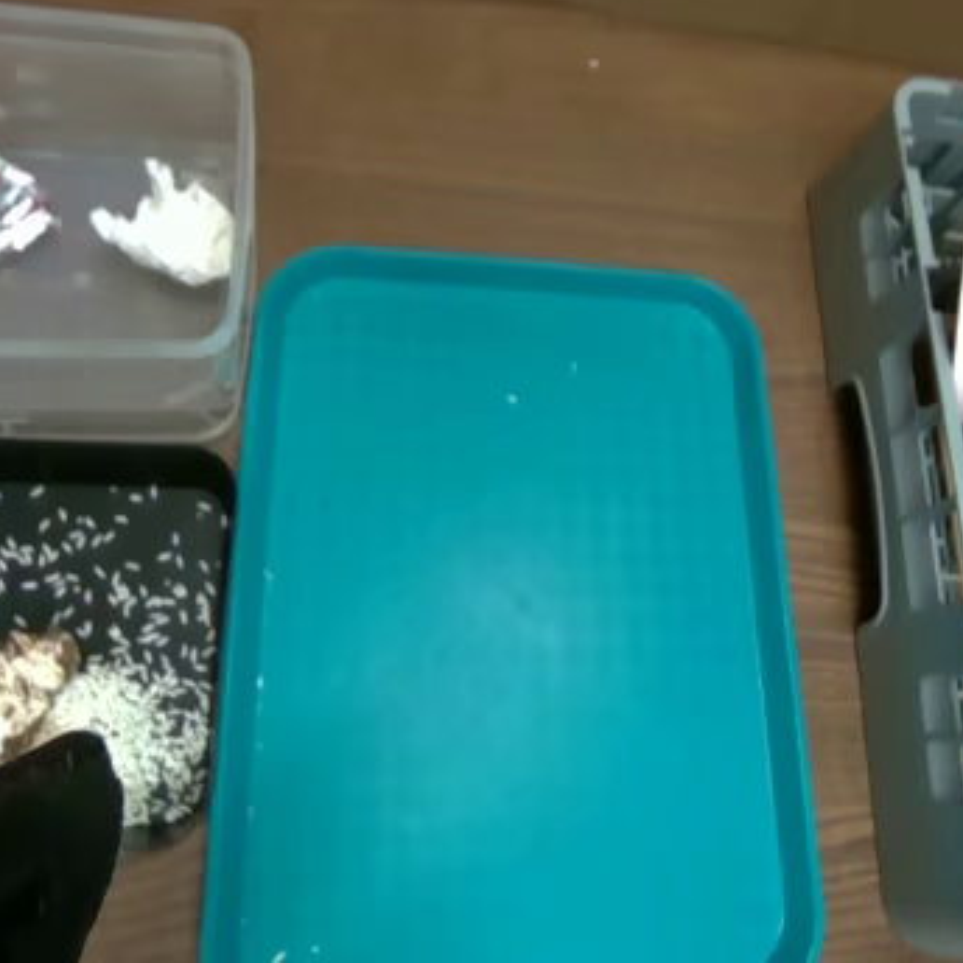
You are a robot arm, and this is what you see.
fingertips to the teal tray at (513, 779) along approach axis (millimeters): 277
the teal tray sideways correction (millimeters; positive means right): -22
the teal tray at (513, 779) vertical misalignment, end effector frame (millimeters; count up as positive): -280
